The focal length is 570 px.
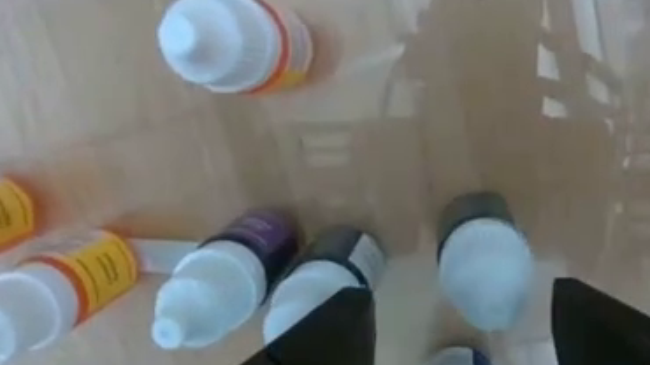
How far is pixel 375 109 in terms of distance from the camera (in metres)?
0.14

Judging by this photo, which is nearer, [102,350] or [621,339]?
[621,339]

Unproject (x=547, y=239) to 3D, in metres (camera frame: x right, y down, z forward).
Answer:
(0.056, 0.014, 0.135)

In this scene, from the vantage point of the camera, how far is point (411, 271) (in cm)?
14.4

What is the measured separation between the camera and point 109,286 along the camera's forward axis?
0.496 feet

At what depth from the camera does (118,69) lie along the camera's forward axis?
0.508 feet

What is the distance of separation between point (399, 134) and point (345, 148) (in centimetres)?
1.4

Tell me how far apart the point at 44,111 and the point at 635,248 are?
0.16 meters

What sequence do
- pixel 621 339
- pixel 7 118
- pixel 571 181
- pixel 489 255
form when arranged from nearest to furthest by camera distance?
pixel 621 339 → pixel 489 255 → pixel 571 181 → pixel 7 118

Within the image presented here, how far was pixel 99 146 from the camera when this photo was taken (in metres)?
0.16

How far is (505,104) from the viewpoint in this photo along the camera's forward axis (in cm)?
13.1

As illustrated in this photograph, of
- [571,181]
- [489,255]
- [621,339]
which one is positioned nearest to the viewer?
[621,339]

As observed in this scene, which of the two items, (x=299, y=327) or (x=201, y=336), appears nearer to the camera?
(x=299, y=327)

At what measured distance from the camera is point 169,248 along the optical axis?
6.31 inches

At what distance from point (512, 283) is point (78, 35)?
0.12m

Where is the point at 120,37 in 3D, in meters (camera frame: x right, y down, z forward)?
(-0.051, -0.037, 0.153)

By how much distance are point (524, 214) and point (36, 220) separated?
132 millimetres

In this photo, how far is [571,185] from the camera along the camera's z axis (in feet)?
0.43

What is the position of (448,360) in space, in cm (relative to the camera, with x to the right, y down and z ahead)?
(3.2, 4.6, 14.0)

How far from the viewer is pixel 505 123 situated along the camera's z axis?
5.17 inches

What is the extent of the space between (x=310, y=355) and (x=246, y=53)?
5.8 centimetres

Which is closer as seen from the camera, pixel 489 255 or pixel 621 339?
pixel 621 339

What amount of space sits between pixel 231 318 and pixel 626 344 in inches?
2.96
